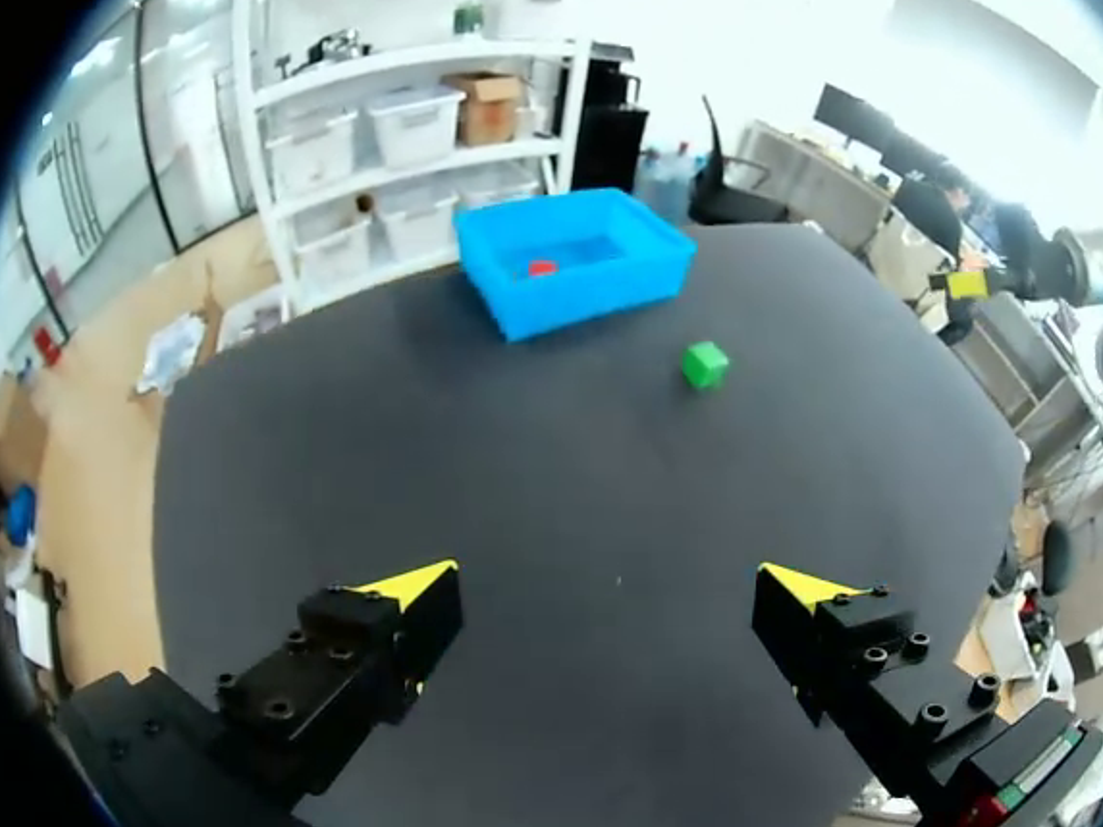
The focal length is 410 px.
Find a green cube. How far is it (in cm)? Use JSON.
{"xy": [702, 361], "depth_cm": 37.2}
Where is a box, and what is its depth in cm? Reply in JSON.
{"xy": [573, 286], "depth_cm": 36.9}
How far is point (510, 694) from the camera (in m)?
0.209
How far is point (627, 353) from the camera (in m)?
0.400
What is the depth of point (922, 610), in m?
0.273
